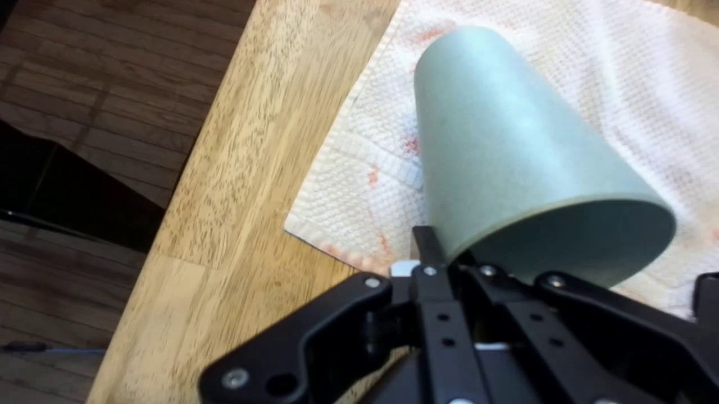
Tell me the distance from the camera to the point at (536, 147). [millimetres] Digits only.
135
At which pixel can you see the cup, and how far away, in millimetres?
(522, 128), 143 mm
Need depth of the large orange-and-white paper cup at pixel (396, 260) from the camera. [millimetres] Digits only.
not in view
